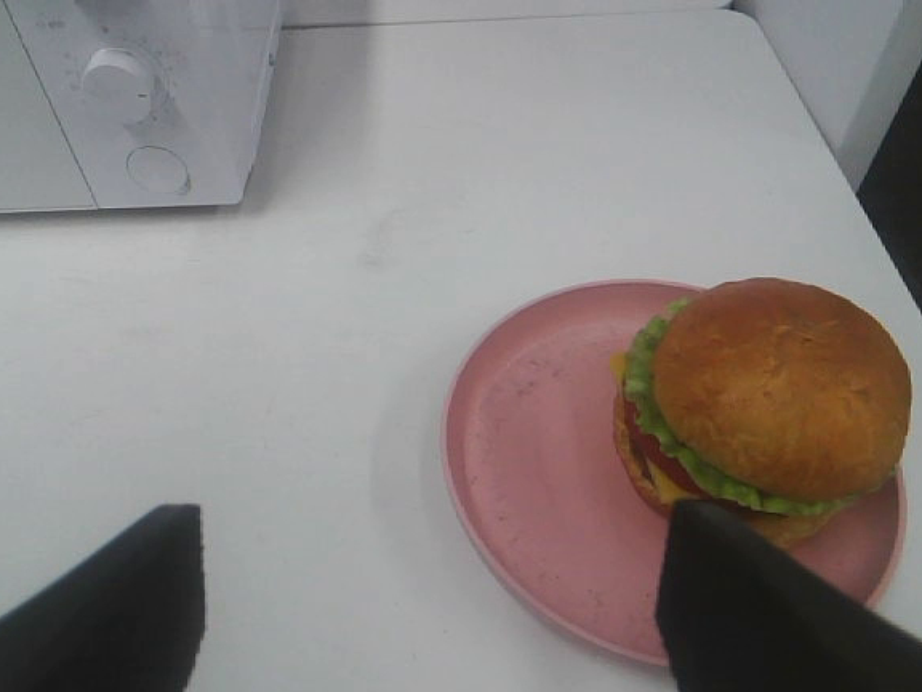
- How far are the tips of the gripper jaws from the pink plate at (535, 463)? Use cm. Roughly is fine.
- The distance from the fingertips to the pink plate at (535, 463) is 28 cm.
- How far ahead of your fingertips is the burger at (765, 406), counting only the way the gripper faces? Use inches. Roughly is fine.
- Looking down the gripper's axis, the fingertips are behind the burger at (765, 406) by 6 in.
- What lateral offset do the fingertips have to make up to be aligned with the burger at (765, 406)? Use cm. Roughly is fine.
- Relative to the jaws, the side-to-side position of the burger at (765, 406) is 12 cm to the right.
